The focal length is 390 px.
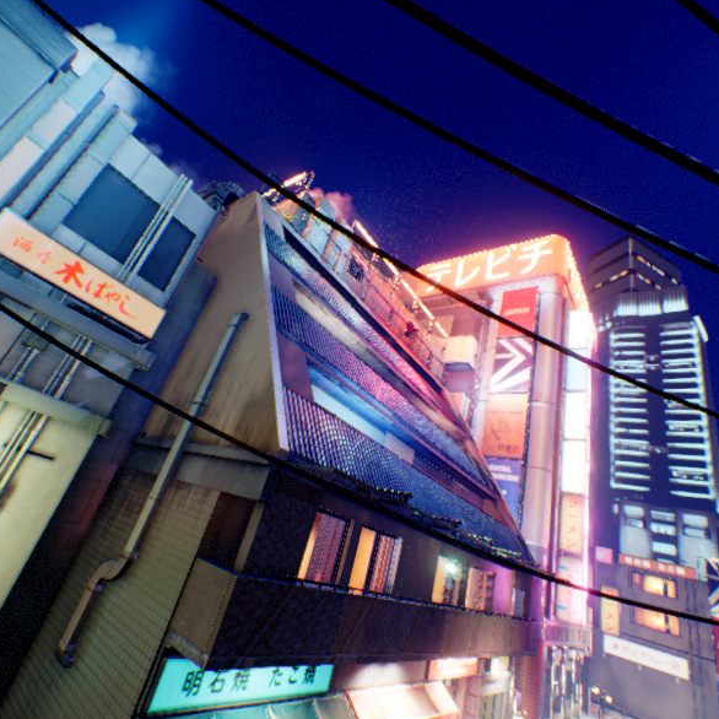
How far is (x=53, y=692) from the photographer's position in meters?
7.04

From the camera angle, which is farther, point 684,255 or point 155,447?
point 155,447

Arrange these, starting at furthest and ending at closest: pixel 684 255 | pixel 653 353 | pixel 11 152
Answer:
pixel 653 353 > pixel 11 152 > pixel 684 255

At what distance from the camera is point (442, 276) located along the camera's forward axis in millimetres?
37625

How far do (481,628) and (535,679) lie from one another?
11.4m

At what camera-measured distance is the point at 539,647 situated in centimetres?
2069

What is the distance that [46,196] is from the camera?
261 inches

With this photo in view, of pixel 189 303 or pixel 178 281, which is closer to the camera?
pixel 178 281

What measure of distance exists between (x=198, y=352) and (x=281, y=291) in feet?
9.36

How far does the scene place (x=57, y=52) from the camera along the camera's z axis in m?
6.66

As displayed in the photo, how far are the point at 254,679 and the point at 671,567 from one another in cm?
4563

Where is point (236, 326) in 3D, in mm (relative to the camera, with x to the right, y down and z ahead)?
(-3005, -792, 9513)

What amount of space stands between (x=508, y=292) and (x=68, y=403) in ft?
99.8

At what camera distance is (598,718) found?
25972 mm

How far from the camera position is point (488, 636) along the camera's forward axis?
43.9ft

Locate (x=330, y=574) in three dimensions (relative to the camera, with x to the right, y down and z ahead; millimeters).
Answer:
(-740, 5474, 9942)

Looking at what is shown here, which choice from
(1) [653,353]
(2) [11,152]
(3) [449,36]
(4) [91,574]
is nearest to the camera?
(3) [449,36]

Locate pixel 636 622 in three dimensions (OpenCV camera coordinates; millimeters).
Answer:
(26179, 24923, 37384)

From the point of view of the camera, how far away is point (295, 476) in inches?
283

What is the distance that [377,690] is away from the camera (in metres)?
10.0

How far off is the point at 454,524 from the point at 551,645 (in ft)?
66.2

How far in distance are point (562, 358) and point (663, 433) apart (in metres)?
54.6

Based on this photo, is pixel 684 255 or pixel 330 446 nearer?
pixel 684 255
